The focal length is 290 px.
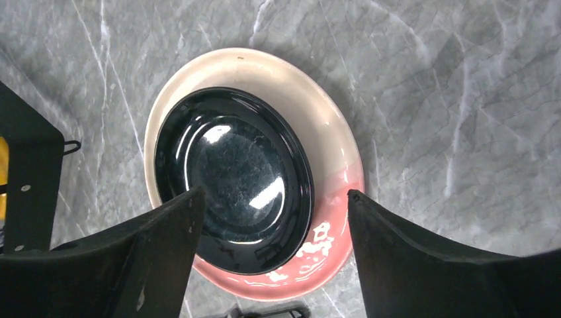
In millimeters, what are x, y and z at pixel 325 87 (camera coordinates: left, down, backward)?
(-28, -49, -201)

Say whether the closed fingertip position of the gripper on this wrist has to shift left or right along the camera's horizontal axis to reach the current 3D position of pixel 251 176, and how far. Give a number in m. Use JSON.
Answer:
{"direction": "left", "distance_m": 0.021}

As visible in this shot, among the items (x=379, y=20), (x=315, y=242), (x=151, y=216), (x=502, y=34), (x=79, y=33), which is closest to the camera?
(x=151, y=216)

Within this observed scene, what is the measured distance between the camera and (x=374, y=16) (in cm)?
17.9

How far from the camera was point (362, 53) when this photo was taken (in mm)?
186

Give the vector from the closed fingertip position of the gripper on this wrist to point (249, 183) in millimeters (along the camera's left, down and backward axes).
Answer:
(23, 1, -78)

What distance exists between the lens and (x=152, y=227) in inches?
3.58

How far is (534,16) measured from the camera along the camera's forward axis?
0.146 metres

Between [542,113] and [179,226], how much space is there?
0.191m

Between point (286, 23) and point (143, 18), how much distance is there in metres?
0.146

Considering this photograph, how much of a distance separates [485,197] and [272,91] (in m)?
0.156

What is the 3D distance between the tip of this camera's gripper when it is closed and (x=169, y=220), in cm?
5.9

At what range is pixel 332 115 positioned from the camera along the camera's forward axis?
191 millimetres

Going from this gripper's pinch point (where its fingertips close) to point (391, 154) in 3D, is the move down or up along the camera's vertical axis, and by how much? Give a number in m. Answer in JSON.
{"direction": "up", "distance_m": 0.021}

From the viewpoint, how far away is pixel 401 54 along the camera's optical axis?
0.177 meters

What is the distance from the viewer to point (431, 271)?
62 mm

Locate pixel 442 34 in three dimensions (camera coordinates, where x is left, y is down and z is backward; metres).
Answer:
(-0.091, -0.072, -0.165)

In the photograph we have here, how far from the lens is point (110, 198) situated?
0.341m

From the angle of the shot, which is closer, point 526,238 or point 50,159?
point 526,238

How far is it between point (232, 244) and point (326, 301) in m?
0.091

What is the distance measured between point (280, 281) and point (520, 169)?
0.604ft

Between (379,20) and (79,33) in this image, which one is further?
(79,33)

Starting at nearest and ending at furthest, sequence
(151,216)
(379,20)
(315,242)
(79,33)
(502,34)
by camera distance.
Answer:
(151,216) → (502,34) → (379,20) → (315,242) → (79,33)

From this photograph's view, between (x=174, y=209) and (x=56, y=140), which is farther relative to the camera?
(x=56, y=140)

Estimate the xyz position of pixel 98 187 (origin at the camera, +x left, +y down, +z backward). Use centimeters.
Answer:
(22.9, 3.7, -34.8)

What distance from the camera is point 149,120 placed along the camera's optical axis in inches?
10.38

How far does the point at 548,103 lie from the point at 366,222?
0.127 m
